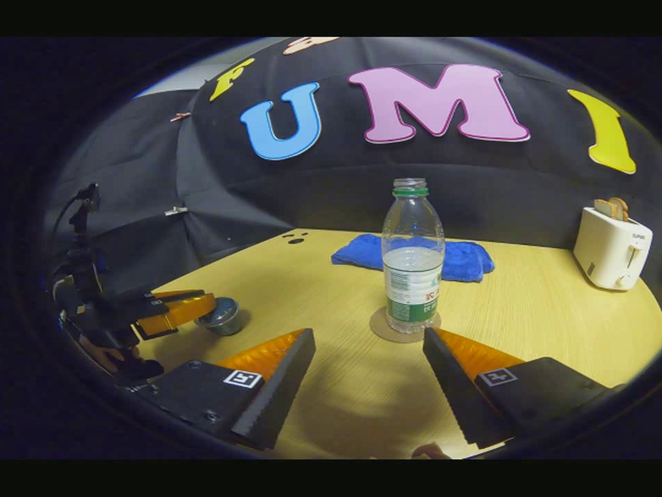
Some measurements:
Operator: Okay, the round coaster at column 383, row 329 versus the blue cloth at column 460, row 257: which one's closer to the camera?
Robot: Pretty sure it's the round coaster.
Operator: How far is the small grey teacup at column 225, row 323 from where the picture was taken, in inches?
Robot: Looks like 11.7 in.
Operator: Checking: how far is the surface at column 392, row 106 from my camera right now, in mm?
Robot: About 462 mm.
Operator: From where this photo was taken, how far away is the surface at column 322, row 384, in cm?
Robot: Looks like 21.2 cm.
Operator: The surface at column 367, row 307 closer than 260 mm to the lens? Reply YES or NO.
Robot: NO.
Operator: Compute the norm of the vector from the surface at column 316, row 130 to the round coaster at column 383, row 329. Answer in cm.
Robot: Estimated: 62.2 cm.
